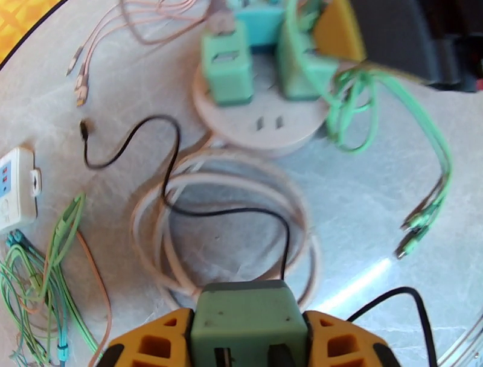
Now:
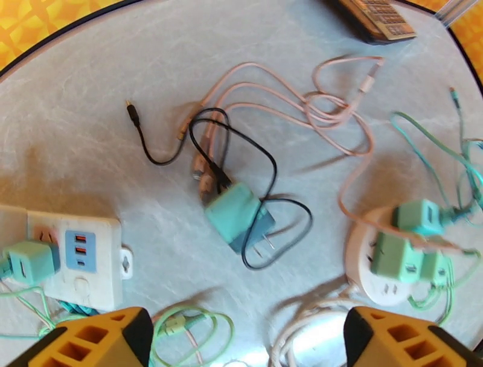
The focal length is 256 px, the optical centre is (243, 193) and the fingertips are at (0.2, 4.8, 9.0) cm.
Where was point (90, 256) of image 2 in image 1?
[8, 179]
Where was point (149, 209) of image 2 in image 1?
[49, 133]
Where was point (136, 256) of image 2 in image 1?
[43, 174]
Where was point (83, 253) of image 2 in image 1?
[5, 180]
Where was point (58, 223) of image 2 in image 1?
out of view
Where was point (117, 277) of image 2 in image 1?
[27, 193]
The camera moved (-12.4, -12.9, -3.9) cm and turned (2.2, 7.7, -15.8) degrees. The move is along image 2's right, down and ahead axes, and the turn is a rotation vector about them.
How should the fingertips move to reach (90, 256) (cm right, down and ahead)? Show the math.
In image 1: (8, 179)
Lens distortion: too large to triangulate
Depth ~ 17.4 cm
Right of the camera ~ -12.5 cm
Down from the camera ~ 5.1 cm
From the fingertips = (right, down, depth) - fingertips = (-12.5, 5.1, 17.4) - (0.2, 4.8, 9.0) = (-12.7, 0.3, 8.4) cm
Is that point where the fingertips would close? no
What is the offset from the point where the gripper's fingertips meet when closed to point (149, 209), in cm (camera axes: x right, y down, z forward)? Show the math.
In image 1: (49, 133)
Lens distortion: too large to triangulate
Depth ~ 21.5 cm
Right of the camera ~ -8.4 cm
Down from the camera ~ 1.4 cm
From the fingertips = (right, down, depth) - fingertips = (-8.4, 1.4, 21.5) - (0.2, 4.8, 9.0) = (-8.6, -3.4, 12.5) cm
Is that point where the fingertips would close? no
